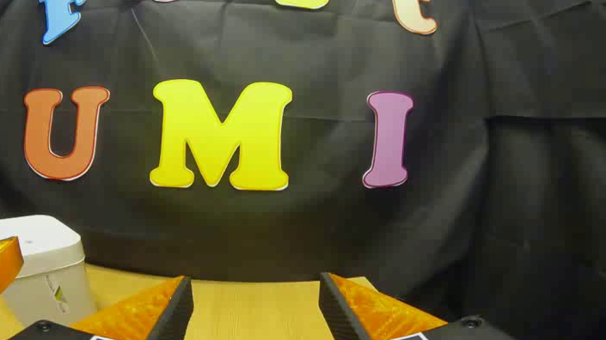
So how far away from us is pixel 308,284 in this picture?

~32.0 in.

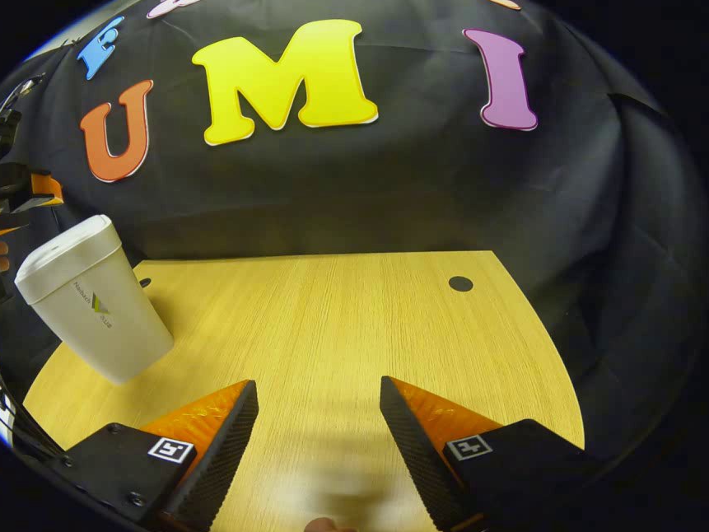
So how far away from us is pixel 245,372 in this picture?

~14.6 in.

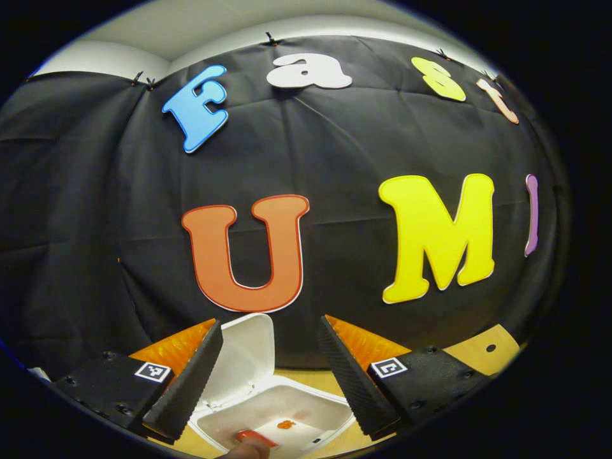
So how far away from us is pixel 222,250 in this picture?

~16.9 in.

